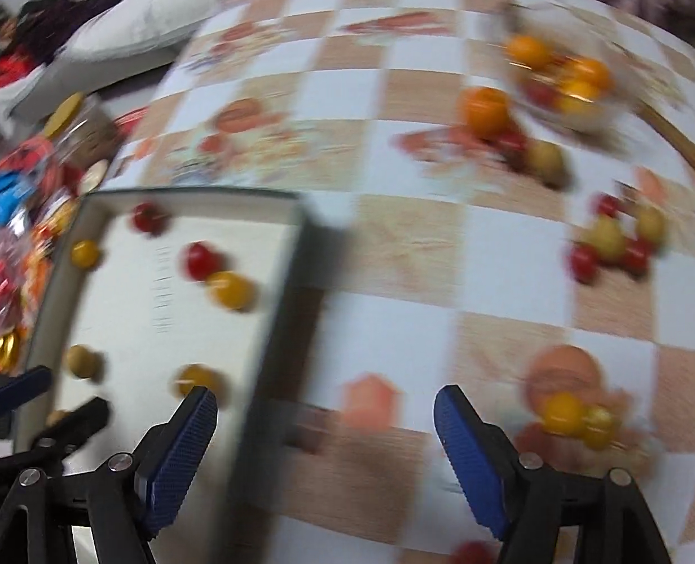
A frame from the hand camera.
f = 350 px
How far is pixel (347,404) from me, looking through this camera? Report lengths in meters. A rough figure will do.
0.17
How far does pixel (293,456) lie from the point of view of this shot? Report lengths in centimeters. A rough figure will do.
16
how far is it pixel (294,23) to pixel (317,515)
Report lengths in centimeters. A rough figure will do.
43
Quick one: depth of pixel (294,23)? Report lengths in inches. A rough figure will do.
12
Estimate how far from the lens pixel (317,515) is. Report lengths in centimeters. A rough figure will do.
15
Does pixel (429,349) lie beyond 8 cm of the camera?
yes
